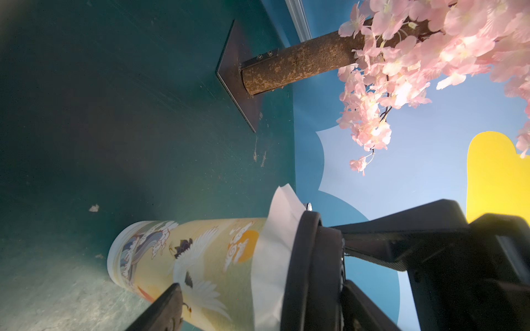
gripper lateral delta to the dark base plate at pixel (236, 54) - 48 mm to the left
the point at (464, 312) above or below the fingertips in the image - below
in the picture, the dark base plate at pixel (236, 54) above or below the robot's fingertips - above
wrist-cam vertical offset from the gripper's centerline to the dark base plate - 117 mm up
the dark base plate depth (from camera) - 341 mm
